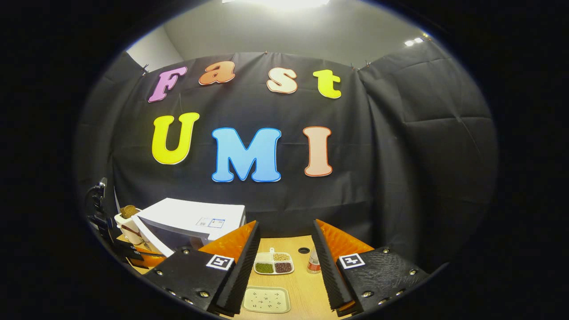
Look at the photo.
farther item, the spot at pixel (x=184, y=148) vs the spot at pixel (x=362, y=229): The spot at pixel (x=362, y=229)
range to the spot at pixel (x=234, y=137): 59 cm
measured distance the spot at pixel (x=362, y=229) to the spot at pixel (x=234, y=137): 87 cm
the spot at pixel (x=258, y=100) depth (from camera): 60 cm
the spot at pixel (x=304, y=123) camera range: 65 cm
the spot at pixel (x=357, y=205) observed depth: 67 cm
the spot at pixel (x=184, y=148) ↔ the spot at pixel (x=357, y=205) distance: 92 cm
